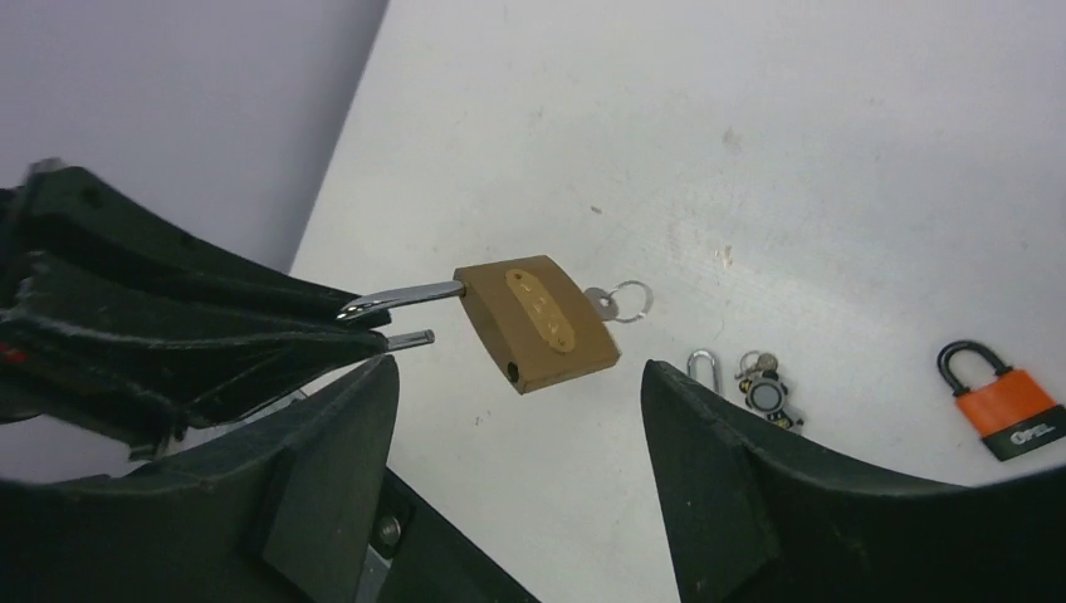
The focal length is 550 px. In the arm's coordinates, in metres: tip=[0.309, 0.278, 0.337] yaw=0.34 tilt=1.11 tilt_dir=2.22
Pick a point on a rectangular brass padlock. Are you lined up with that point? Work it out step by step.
Rectangular brass padlock: at (538, 323)
Spot straight below the gripper: (743, 376)
Offset right in the picture ≈ -0.036 m
Offset up in the picture ≈ 0.021 m
Picture right, in the arm's axes = (cos(yaw), sin(yaw)) = (cos(0.34), sin(0.34)) = (0.943, 0.333)
Picture up, in the arm's axes = (-sin(yaw), cos(yaw)) = (-0.333, 0.943)
Move = offset right * picture right + offset up * picture up = -0.036 * (0.943, 0.333) + 0.021 * (-0.333, 0.943) = (-0.041, 0.008) m
Target = tip + move = (0.309, 0.278) + (-0.041, 0.008) = (0.268, 0.286) m
Distance to move = sqrt((-0.041)^2 + 0.008^2) = 0.042 m
Lined up (within 0.02 m)? 0.042 >= 0.02, so no
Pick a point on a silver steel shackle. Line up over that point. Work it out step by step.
Silver steel shackle: at (400, 300)
Spot straight below the gripper: (743, 376)
Offset right in the picture ≈ -0.086 m
Offset up in the picture ≈ 0.030 m
Picture right, in the arm's axes = (cos(yaw), sin(yaw)) = (cos(0.34), sin(0.34)) = (0.943, 0.333)
Picture up, in the arm's axes = (-sin(yaw), cos(yaw)) = (-0.333, 0.943)
Move = offset right * picture right + offset up * picture up = -0.086 * (0.943, 0.333) + 0.030 * (-0.333, 0.943) = (-0.091, 0.000) m
Target = tip + move = (0.309, 0.278) + (-0.091, 0.000) = (0.218, 0.278) m
Distance to move = sqrt((-0.091)^2 + 0.000^2) = 0.091 m
Lined up before the move (within 0.02 m)? 0.091 >= 0.02, so no
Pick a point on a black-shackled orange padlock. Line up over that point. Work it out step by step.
Black-shackled orange padlock: at (1006, 401)
Spot straight below the gripper: (743, 376)
Offset right in the picture ≈ 0.155 m
Offset up in the picture ≈ -0.017 m
Picture right, in the arm's axes = (cos(yaw), sin(yaw)) = (cos(0.34), sin(0.34)) = (0.943, 0.333)
Picture up, in the arm's axes = (-sin(yaw), cos(yaw)) = (-0.333, 0.943)
Move = offset right * picture right + offset up * picture up = 0.155 * (0.943, 0.333) + (-0.017) * (-0.333, 0.943) = (0.152, 0.036) m
Target = tip + move = (0.309, 0.278) + (0.152, 0.036) = (0.461, 0.314) m
Distance to move = sqrt(0.152^2 + 0.036^2) = 0.156 m
Lined up before the move (within 0.02 m)? 0.156 >= 0.02, so no
